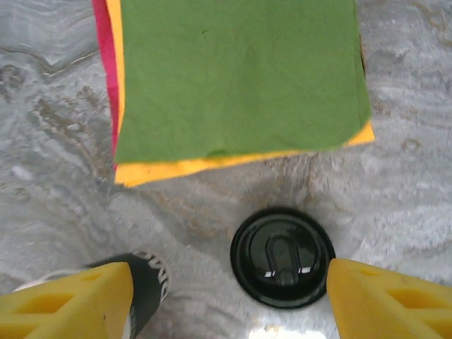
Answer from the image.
From the camera's view, to which side is the gripper displaced from the round black lid, right or left?
A. right
B. left
Answer: B.
Which side of the round black lid is its near side to the gripper, right or left, as the camera sees it?
A. right
B. left
Answer: B.
